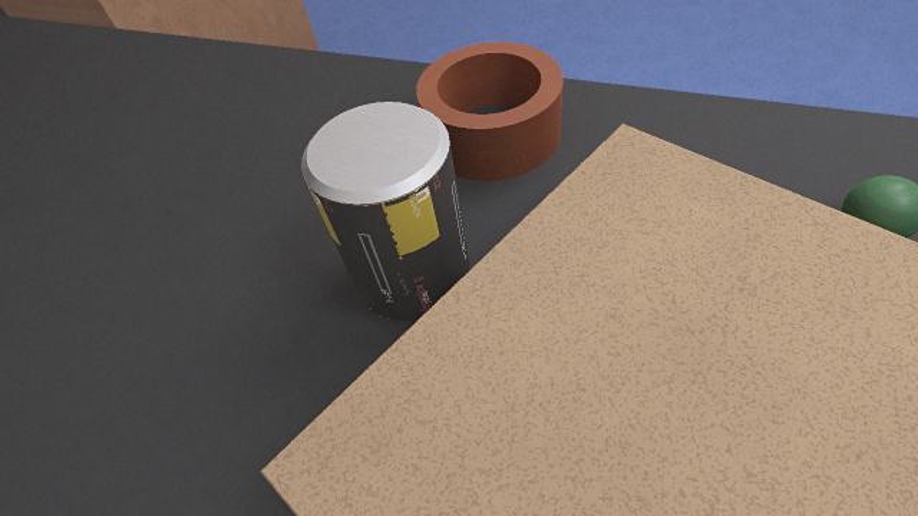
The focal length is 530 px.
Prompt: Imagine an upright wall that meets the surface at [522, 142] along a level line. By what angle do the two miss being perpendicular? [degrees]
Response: Roughly 90 deg

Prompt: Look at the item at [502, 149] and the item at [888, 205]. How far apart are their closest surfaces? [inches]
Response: Roughly 7.2 inches

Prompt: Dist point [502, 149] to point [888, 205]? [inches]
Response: Roughly 8.8 inches

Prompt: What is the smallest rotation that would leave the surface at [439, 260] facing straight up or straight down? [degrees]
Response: Roughly 90 deg

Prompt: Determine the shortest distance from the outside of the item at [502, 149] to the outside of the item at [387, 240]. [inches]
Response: Roughly 2.2 inches

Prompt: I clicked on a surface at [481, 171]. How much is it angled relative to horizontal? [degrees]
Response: Roughly 90 deg

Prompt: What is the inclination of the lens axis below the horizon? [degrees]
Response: Roughly 51 deg

